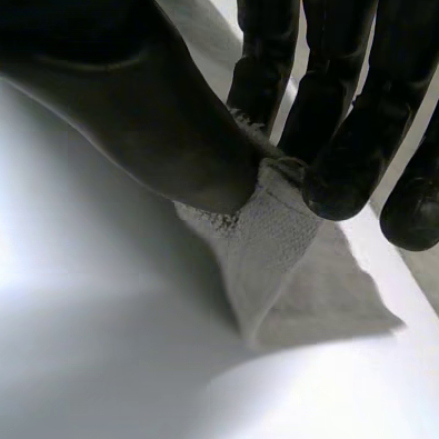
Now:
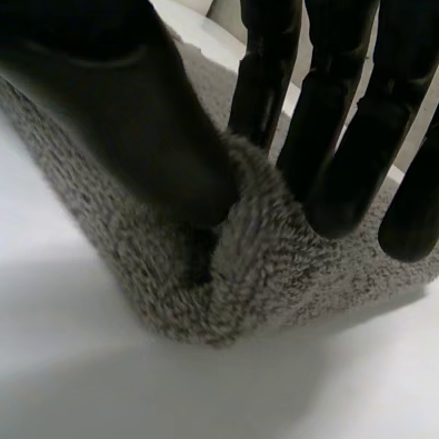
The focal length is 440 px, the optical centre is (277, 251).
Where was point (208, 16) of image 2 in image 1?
out of view
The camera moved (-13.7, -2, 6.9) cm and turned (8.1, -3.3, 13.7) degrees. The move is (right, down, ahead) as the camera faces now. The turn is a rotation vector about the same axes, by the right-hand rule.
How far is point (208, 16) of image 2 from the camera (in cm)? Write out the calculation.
Match in image 1: out of view, so can't triangulate
Depth by eye ≈ 86.5 cm
